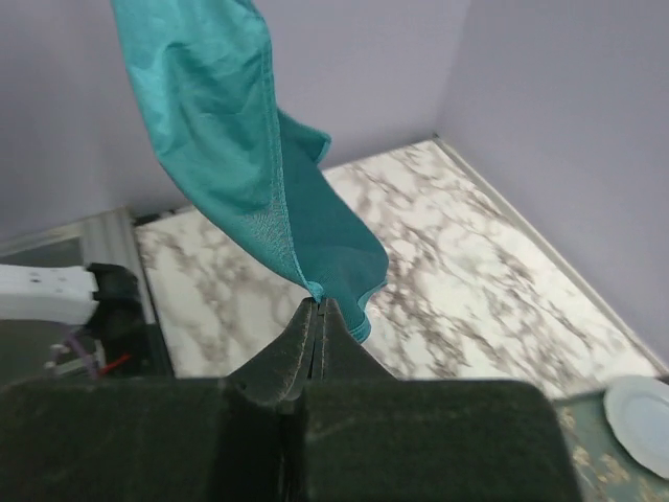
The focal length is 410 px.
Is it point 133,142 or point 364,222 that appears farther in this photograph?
point 364,222

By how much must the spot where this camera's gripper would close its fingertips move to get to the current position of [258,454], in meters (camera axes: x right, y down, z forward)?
(-0.004, 0.006, -0.097)

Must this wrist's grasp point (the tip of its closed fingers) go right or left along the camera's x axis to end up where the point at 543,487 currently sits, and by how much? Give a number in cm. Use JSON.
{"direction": "right", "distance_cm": 2.1}

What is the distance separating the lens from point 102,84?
0.629 meters

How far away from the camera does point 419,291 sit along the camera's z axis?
73.7 centimetres

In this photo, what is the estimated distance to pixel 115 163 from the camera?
73.6cm

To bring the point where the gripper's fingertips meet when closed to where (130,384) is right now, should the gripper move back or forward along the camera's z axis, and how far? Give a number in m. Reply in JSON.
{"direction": "back", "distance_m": 0.114}

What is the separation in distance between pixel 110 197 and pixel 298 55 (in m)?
0.445

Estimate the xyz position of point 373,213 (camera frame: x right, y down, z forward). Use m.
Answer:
(0.075, -0.081, 0.848)

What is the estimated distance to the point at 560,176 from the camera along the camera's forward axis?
29.92 inches

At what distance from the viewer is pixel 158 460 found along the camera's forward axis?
31 mm

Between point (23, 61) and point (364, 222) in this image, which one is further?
point (364, 222)

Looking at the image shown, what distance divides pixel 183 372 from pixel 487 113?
0.776m

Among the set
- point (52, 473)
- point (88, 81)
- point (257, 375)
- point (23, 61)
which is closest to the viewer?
point (52, 473)

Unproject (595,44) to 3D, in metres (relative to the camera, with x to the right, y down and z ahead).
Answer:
(0.400, -0.323, 0.628)

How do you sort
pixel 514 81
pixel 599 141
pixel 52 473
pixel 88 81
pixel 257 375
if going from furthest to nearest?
pixel 514 81 → pixel 599 141 → pixel 88 81 → pixel 257 375 → pixel 52 473

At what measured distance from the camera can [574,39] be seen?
0.656m

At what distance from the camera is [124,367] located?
617 millimetres

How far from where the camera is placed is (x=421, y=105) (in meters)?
0.967

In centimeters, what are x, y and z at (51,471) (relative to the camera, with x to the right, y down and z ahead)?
(-2.1, 1.6, 3.0)

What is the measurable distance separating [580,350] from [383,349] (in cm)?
33.5

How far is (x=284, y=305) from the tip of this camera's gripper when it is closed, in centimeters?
56.5

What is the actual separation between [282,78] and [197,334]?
479 millimetres

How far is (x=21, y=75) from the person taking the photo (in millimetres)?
575

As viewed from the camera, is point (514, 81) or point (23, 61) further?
point (514, 81)

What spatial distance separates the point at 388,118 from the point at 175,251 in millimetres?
553

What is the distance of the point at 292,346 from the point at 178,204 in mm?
837
